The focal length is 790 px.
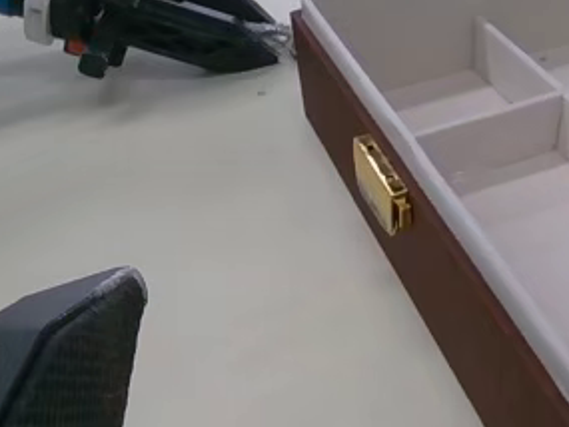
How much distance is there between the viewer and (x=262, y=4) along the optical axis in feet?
1.473

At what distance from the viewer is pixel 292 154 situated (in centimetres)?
33.5

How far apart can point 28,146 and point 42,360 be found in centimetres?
31.1

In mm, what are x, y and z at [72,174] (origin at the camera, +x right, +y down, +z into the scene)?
(-91, -16, 346)

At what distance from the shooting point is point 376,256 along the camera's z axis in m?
0.281

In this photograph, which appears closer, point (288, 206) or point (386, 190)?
point (386, 190)

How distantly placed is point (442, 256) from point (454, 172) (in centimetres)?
8.1

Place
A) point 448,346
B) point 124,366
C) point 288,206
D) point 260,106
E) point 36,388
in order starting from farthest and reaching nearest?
point 260,106 > point 288,206 > point 448,346 > point 124,366 > point 36,388

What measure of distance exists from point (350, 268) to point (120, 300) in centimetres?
19.0

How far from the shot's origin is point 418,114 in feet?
1.083

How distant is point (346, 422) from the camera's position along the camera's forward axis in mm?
231

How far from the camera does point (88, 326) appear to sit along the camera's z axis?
0.085 meters

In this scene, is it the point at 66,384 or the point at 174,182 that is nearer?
the point at 66,384

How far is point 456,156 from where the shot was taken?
28.4 centimetres

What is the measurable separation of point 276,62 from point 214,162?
0.080 meters

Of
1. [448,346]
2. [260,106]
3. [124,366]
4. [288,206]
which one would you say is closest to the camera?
[124,366]

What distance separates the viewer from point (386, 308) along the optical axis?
0.262 meters

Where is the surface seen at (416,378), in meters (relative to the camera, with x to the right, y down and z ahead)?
(0.041, 0.051, 0.239)

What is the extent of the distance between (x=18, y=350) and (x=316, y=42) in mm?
243

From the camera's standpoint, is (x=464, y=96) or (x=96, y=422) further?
(x=464, y=96)

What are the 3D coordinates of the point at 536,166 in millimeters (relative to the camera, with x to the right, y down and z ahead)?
(96, -18, 292)

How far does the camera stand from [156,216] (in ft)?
1.041

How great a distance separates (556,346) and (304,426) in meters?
0.092
